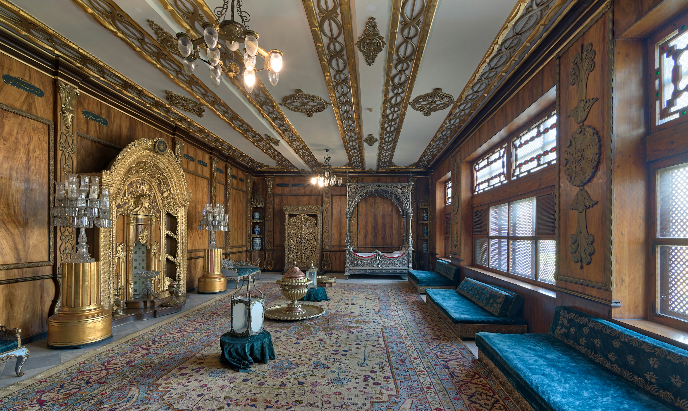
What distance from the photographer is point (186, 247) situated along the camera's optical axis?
22.2 feet

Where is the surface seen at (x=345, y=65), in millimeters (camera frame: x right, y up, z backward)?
(23, 1743, -4059)

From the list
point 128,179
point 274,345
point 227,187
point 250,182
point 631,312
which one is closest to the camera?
point 631,312

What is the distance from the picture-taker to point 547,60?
3553 millimetres

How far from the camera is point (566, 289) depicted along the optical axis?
10.3ft

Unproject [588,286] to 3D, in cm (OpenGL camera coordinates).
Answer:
(211, -70, -281)

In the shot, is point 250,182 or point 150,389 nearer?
point 150,389

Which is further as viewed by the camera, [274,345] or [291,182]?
[291,182]

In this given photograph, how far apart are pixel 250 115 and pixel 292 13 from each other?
9.68 ft

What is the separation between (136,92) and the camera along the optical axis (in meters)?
5.02

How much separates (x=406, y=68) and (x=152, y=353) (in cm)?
449

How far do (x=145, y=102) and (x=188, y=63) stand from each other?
381 cm

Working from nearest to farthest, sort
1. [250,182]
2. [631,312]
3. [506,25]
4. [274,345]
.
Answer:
[631,312] → [506,25] → [274,345] → [250,182]

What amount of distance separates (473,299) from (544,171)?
2.16 meters

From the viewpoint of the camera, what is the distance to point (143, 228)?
234 inches

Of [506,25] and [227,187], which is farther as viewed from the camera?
[227,187]

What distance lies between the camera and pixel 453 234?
24.5 feet

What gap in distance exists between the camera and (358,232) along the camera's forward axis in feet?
36.7

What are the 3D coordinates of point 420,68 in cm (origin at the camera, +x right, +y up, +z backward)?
(97, 173, -412)

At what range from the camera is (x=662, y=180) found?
2.48m

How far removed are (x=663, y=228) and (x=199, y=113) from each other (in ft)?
20.8

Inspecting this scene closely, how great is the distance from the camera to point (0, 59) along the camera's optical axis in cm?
362

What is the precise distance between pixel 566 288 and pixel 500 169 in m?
2.84
